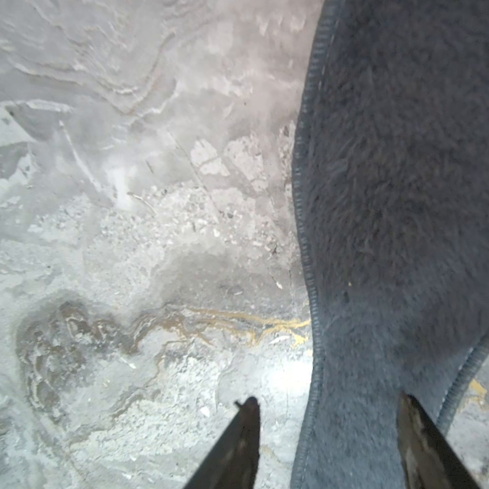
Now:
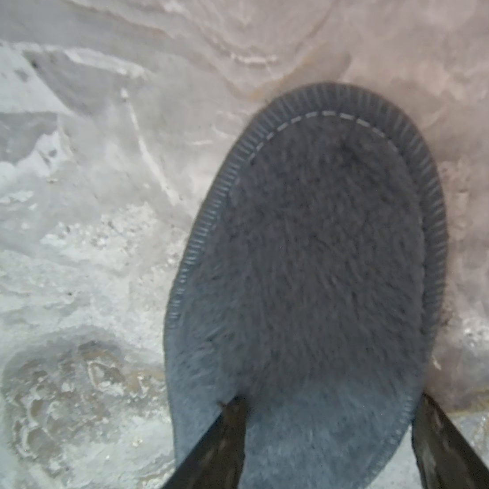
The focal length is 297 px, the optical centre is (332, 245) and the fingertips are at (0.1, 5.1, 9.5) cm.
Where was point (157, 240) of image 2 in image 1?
[93, 218]
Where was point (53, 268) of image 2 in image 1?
[37, 249]
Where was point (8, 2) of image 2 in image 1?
out of view
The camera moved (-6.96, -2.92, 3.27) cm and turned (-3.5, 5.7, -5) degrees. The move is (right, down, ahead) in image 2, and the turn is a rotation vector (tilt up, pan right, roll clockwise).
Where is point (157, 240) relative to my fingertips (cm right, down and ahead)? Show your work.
Match in image 1: (93, 218)
Lens distortion: small
Without the rotation = (93, 218) rotated by (3.5, -5.7, 5) degrees = (42, 172)
Shift in x = 42 − 157 = -115 px
Pixels from centre = 42 − 332 = -290 px
Depth = (focal length × move right − pixels from centre × move ahead) / shift = (297 × (-6.96) − (-290) × 3.27) / (-115) = (-2067.12 − (-948.3)) / (-115) = -1118.82 / (-115) = 9.7 cm
Right of the camera = (x − centre x) × depth / focal length = (157 − 332) × 9.7 / 297 = -5.7 cm
Down from the camera = (y − centre y) × depth / focal length = (240 − 245) × 9.7 / 297 = -0.2 cm
From the fingertips = (right, down, depth) − fingertips = (-5.7, -0.2, 9.7) − (0.1, 5.1, 9.5) = (-5.8, -5.3, 0.2) cm
If I closed now, would that point be between the fingertips? no
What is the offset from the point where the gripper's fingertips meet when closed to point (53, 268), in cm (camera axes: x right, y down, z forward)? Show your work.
Match in image 1: (37, 249)
Lens distortion: small
Without the rotation = (37, 249) rotated by (3.5, -5.7, 5) degrees = (-28, 200)
Shift in x = -28 − 53 = -81 px
Pixels from centre = -28 − 332 = -360 px
Depth = (focal length × move right − pixels from centre × move ahead) / shift = (297 × (-6.96) − (-360) × 3.27) / (-81) = (-2067.12 − (-1177.2)) / (-81) = -889.92 / (-81) = 11.0 cm
Right of the camera = (x − centre x) × depth / focal length = (53 − 332) × 11.0 / 297 = -10.3 cm
Down from the camera = (y − centre y) × depth / focal length = (268 − 245) × 11.0 / 297 = 0.9 cm
From the fingertips = (right, down, depth) − fingertips = (-10.3, 0.9, 11.0) − (0.1, 5.1, 9.5) = (-10.4, -4.2, 1.5) cm
If I closed now, would that point be between the fingertips? no
